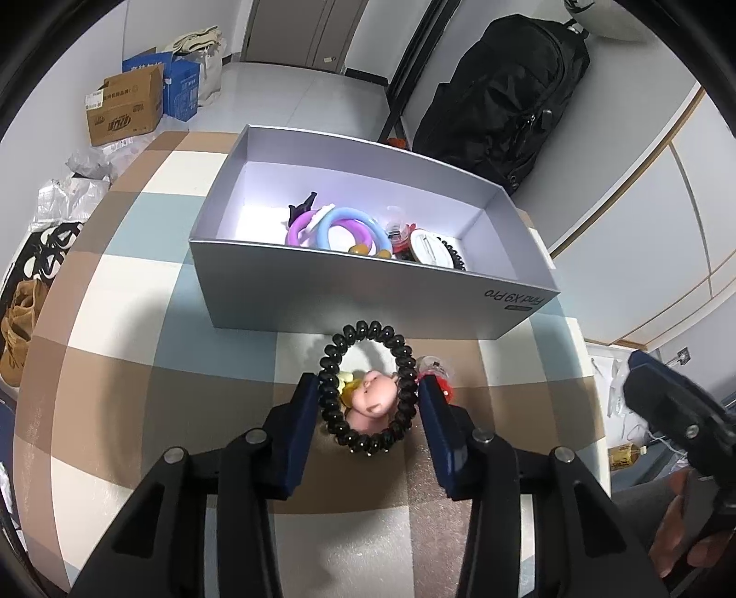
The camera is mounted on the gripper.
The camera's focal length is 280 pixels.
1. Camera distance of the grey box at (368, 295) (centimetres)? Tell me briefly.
Around 11.9 centimeters.
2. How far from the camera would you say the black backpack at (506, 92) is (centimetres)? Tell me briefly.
29.0 centimeters, roughly.
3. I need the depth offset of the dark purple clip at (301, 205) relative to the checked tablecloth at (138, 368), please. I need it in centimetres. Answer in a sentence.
The dark purple clip at (301, 205) sits 6.5 centimeters further back.
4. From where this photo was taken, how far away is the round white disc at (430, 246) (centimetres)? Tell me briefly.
Close to 18.9 centimeters.
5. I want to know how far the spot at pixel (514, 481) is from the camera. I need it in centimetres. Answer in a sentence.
I'd say 5.5 centimeters.
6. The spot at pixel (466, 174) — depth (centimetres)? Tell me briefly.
17.2 centimeters from the camera.
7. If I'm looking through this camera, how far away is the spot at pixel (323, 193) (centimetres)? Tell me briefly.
Around 17.6 centimeters.
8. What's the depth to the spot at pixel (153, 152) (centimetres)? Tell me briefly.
About 17.2 centimeters.
